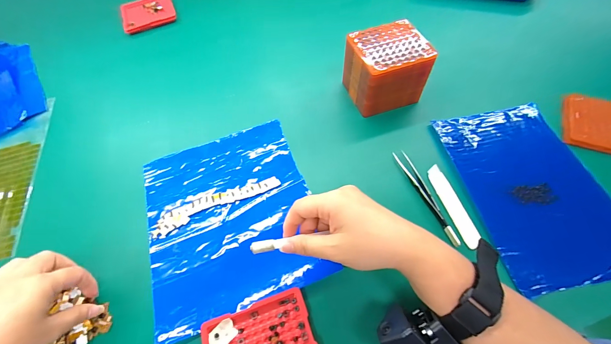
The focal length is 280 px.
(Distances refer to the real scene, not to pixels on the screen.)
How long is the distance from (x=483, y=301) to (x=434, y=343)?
0.048 metres

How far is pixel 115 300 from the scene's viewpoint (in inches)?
11.77

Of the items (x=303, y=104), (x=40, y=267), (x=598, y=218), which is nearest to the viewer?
(x=40, y=267)

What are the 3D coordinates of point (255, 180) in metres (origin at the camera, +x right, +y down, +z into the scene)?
(-0.063, 0.010, 0.358)

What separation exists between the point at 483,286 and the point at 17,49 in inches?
33.00

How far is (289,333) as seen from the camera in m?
0.269

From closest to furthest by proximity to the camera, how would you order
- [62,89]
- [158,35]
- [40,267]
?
[40,267] → [62,89] → [158,35]

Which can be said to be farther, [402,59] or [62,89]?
[62,89]

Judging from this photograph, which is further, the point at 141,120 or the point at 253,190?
the point at 141,120

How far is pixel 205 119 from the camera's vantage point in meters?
0.431

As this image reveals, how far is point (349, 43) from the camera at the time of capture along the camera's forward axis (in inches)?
14.79

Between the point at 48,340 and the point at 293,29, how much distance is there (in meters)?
0.530

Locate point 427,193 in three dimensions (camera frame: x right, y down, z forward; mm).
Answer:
(140, 24, 325)

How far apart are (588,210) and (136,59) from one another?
2.313 feet

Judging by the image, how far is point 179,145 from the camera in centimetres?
40.3

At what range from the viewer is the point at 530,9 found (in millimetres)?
512

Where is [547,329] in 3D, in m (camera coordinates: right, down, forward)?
(0.178, 0.116, 0.208)

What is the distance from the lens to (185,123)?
1.407 ft

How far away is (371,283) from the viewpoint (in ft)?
0.944

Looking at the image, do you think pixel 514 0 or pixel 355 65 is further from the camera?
pixel 514 0

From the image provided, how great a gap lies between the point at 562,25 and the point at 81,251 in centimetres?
79.9

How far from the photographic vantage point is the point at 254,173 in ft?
1.193

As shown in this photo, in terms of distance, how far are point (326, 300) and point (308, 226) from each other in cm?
8.0
